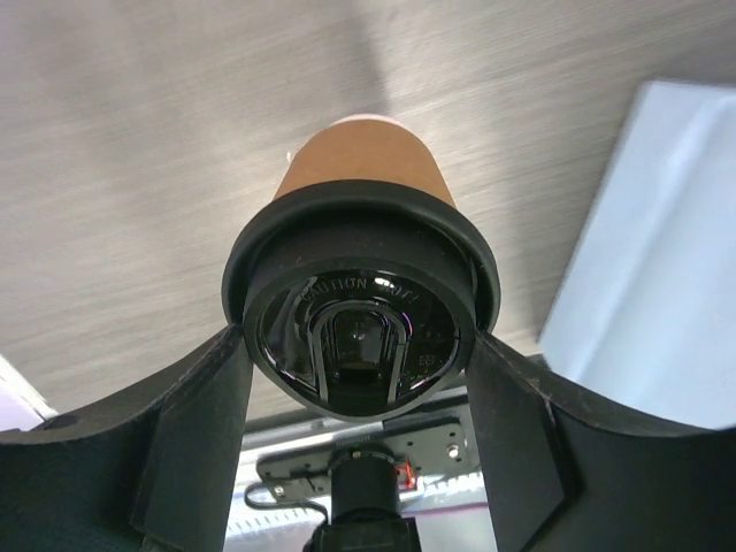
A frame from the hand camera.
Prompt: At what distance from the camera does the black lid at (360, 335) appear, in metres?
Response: I'd say 0.139 metres.

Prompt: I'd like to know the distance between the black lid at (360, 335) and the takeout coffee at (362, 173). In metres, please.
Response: About 0.049 metres apart.

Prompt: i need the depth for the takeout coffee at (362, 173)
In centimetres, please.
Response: Somewhere near 13.5 centimetres.

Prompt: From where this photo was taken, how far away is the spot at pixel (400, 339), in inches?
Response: 5.4 inches, roughly.

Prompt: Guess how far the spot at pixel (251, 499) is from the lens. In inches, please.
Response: 2.6 inches.

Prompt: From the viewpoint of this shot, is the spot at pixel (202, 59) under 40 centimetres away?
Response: yes

